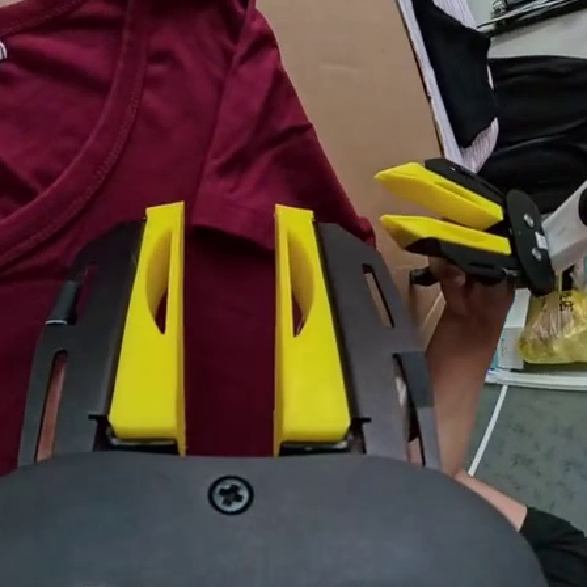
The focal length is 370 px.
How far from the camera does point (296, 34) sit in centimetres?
53.7

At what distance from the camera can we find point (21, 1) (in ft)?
0.69

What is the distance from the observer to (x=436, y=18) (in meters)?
1.14

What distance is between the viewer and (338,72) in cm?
63.3

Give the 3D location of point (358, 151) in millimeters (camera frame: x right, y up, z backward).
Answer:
(132, 268, -681)

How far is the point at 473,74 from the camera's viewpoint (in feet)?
4.60

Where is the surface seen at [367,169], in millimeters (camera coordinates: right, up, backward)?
(153, 240, -710)

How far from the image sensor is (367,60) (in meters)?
0.72

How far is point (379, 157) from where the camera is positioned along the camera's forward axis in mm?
749

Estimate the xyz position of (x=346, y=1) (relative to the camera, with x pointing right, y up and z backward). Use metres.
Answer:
(0.151, 0.638, -0.666)

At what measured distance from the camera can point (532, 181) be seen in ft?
9.29

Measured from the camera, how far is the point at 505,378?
3901 millimetres
